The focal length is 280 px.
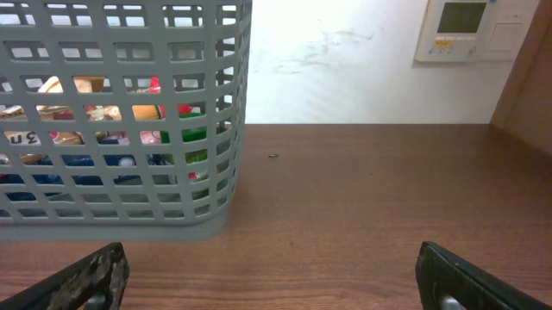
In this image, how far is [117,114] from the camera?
0.241 meters

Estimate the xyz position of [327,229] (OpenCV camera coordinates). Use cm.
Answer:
(6.6, 9.3, 34.3)

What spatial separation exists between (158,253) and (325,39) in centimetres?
46.5

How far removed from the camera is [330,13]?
1.698 ft

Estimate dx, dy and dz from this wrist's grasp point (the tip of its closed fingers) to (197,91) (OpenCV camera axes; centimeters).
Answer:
(-5.9, -8.3, 12.2)

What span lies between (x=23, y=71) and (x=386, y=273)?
0.357 metres

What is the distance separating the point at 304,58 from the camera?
0.556 metres

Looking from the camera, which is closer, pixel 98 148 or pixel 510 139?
pixel 98 148

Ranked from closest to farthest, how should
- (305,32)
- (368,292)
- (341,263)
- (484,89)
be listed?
(368,292) < (341,263) < (305,32) < (484,89)

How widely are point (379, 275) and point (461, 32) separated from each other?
0.503 m

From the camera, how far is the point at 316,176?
0.444 m

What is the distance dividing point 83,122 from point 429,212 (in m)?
0.404

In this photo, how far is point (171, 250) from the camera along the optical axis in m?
0.311

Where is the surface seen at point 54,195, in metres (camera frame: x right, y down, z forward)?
(-0.219, 0.041, 0.278)

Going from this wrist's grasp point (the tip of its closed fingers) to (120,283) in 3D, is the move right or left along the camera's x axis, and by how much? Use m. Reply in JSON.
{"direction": "left", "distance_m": 0.050}

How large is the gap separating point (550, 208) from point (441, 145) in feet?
0.642

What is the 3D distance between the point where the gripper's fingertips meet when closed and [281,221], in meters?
0.264

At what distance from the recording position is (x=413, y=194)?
0.408 metres

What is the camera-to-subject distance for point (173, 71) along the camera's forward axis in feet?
0.662

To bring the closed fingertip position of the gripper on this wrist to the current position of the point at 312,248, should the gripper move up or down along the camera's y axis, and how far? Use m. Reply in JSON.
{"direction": "down", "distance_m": 0.072}

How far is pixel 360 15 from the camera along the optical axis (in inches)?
20.49

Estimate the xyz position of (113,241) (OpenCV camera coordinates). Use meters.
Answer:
(-0.184, 0.101, 0.319)

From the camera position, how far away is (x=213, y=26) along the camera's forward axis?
0.196 m

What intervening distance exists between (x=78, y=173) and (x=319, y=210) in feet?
0.897

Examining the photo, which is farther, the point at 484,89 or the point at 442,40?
the point at 484,89

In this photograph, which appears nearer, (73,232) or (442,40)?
(73,232)

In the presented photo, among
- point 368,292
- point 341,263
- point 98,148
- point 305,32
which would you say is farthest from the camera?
point 305,32
